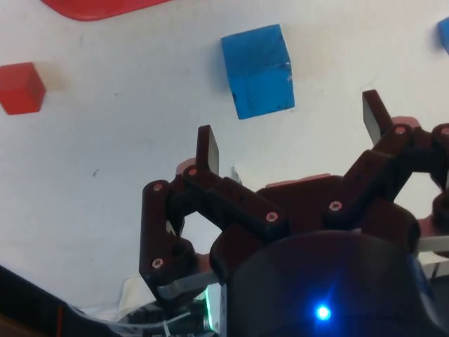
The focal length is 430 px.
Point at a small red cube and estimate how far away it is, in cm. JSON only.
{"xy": [20, 88], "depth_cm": 33.6}
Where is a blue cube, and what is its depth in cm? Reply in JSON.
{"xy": [258, 71], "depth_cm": 32.1}
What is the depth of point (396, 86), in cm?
41.5
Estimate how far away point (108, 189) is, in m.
0.500
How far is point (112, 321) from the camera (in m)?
0.815
